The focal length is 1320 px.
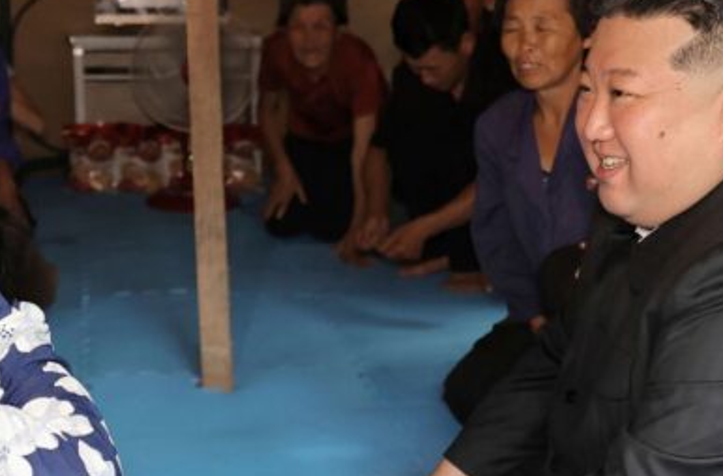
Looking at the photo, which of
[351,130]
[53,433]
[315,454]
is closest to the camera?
[53,433]

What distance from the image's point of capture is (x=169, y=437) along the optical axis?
10.8 ft

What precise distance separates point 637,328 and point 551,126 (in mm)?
1596

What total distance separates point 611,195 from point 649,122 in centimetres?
14

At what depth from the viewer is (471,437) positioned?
2418 millimetres

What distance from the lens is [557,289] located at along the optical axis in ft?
10.6

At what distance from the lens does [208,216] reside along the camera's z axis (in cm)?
356

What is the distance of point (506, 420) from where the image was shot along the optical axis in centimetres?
241

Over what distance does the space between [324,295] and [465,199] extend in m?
0.60

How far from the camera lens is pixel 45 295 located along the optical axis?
2448 mm

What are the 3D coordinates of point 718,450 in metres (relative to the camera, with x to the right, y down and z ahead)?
(0.47, 0.28, 1.76)

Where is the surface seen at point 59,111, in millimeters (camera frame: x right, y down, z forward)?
(-1566, -654, 6813)

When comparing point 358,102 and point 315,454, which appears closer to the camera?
point 315,454

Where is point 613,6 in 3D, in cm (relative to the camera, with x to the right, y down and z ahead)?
(36, -33, 193)

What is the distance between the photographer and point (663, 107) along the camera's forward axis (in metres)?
1.87

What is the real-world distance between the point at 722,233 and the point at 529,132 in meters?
1.72

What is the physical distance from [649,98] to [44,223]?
4.09 m

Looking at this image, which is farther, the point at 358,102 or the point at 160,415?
the point at 358,102

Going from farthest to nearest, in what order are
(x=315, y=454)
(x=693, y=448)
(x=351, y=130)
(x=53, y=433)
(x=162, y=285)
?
(x=351, y=130)
(x=162, y=285)
(x=315, y=454)
(x=693, y=448)
(x=53, y=433)

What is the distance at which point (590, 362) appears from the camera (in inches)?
82.1

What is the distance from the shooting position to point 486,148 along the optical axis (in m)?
3.66

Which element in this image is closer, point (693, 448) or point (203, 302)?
point (693, 448)

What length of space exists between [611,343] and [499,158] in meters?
1.66
